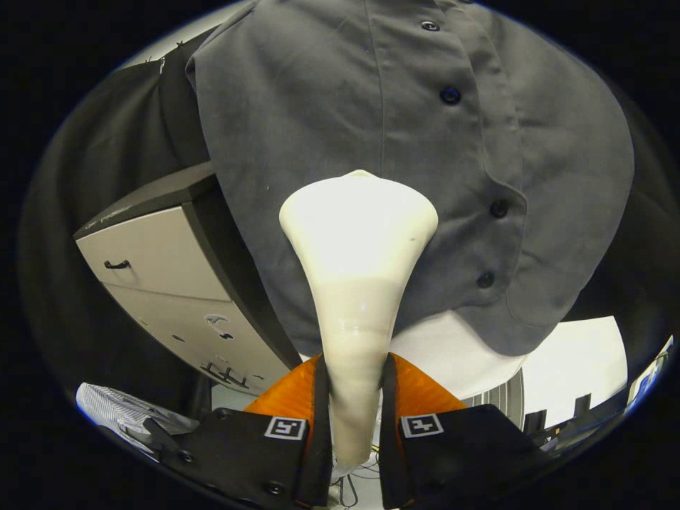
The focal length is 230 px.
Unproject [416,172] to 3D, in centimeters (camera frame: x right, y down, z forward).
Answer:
(5.4, -6.9, 14.9)

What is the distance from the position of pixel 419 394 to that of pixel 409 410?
0.046ft

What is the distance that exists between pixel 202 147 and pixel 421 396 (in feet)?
3.919

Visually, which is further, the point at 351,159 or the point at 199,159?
the point at 199,159

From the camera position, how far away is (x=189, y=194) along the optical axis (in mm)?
195

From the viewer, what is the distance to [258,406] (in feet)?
0.240

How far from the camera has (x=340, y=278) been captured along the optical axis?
125 millimetres

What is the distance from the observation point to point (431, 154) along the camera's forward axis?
5.56 inches

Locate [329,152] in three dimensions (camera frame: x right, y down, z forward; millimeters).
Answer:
(-9, -86, 153)

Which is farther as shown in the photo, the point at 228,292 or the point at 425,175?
the point at 228,292

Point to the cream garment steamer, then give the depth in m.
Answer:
(357, 283), 0.122 m

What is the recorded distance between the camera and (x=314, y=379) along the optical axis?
0.102 meters

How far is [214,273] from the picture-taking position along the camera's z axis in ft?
0.900

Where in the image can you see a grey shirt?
(335, 127)

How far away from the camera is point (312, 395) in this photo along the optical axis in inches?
3.39

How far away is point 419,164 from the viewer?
14.6cm

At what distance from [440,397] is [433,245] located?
13.1cm

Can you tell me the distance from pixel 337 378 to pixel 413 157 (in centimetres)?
17.1

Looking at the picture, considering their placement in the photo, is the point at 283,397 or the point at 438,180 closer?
the point at 283,397
